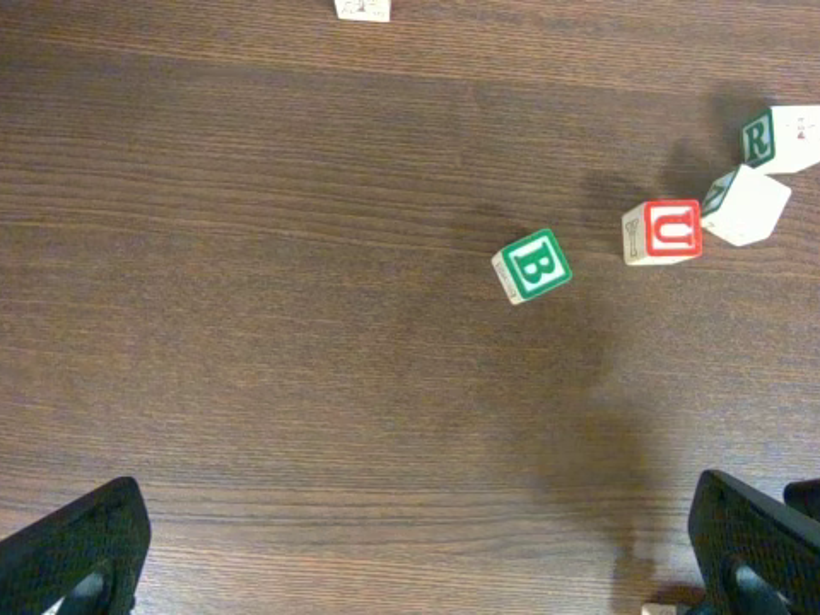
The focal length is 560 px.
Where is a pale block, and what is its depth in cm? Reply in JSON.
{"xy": [788, 134], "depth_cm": 29.9}
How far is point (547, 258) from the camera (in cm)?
29.2
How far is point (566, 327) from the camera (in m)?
0.321
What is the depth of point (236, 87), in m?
0.327
